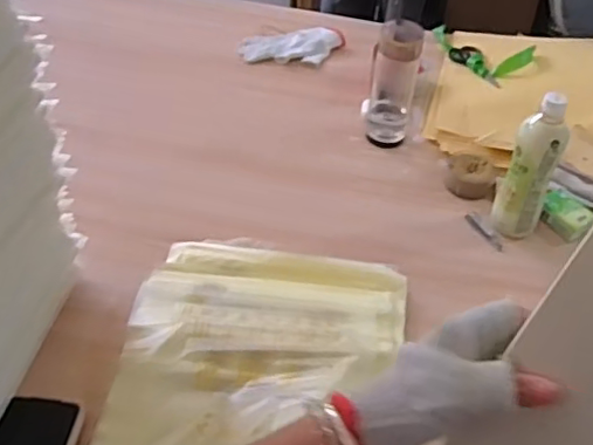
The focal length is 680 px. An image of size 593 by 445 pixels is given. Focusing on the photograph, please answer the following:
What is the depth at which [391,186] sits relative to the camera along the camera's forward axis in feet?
3.478

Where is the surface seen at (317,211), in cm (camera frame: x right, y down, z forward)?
(3.4, -1.7, 106.8)

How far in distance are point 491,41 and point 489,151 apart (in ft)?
1.168

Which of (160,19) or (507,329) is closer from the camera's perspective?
(507,329)

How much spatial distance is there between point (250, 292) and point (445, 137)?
45.5 cm

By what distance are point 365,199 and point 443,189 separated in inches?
4.83

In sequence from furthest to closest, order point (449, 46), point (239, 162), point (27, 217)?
point (449, 46), point (239, 162), point (27, 217)

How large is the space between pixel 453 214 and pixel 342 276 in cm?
22.6

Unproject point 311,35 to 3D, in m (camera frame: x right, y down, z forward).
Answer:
(0.029, -0.352, 1.282)

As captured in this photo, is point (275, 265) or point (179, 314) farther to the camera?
point (275, 265)

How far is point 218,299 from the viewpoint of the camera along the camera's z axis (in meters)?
0.818

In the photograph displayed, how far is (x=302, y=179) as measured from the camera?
43.58 inches

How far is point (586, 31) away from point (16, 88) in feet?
4.152

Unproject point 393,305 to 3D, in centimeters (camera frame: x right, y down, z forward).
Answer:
(11.8, 10.0, 82.6)

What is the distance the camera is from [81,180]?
3.388 ft

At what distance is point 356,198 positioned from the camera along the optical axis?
3.508ft

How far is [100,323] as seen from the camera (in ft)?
2.657

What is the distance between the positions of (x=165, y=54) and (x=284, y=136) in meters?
0.273

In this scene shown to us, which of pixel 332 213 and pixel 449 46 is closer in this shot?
pixel 332 213

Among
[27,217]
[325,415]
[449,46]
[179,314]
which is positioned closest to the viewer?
[325,415]

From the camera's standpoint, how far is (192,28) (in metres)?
1.260

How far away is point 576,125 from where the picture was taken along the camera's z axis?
3.608 ft

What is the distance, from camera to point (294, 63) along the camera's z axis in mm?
1238
